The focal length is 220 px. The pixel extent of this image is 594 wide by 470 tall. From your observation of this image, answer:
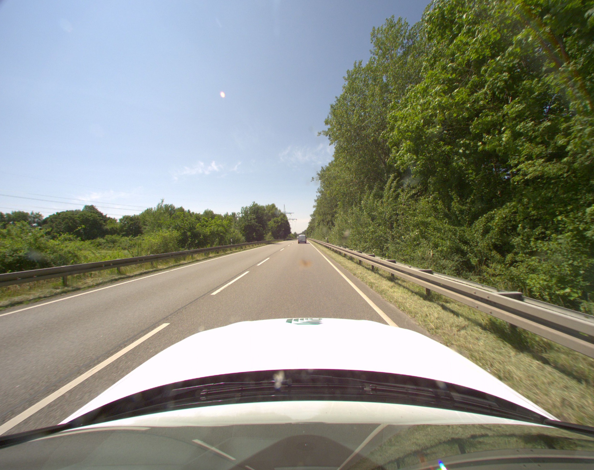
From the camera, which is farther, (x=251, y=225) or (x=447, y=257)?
(x=251, y=225)

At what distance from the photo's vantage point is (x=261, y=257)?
15891mm

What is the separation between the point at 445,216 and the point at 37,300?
47.4 ft

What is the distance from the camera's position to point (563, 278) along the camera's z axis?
18.1ft

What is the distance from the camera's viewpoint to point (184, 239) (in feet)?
73.6

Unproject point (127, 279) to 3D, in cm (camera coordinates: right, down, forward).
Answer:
(-649, 168, 830)

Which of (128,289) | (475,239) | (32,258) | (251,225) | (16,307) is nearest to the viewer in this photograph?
(16,307)

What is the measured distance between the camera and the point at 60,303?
521 centimetres

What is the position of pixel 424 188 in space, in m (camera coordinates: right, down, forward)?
(6.97, -2.53, 12.58)

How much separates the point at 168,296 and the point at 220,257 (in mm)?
11311

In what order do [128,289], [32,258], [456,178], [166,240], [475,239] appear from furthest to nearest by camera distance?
[166,240], [32,258], [456,178], [475,239], [128,289]

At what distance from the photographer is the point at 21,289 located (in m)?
7.41

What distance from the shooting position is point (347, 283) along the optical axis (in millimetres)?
6854

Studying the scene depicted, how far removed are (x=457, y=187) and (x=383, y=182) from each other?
32.1 ft

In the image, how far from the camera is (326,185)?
69.5 feet

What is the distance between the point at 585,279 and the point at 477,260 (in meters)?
3.37

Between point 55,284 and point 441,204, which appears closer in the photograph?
point 55,284

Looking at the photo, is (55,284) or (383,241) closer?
(55,284)

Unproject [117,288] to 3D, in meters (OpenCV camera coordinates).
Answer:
(-5.61, 1.65, 6.80)

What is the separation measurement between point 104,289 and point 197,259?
8.08m

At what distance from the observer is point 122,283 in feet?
24.5

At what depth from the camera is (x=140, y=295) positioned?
19.4 ft

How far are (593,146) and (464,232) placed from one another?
12.4 feet
